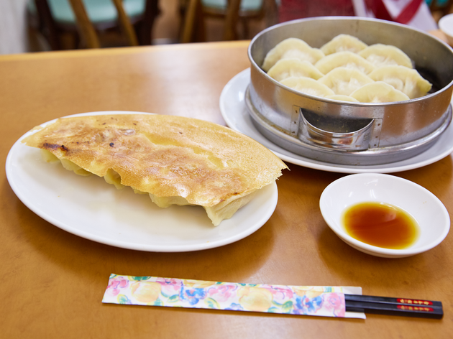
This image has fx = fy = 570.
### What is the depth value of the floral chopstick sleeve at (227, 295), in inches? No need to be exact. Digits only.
16

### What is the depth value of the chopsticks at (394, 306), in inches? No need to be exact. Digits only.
15

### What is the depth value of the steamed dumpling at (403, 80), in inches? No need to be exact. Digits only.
21

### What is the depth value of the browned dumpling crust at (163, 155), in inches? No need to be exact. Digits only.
18

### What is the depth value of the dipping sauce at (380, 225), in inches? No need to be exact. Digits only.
17

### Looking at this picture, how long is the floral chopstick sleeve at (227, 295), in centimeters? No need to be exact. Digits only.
18

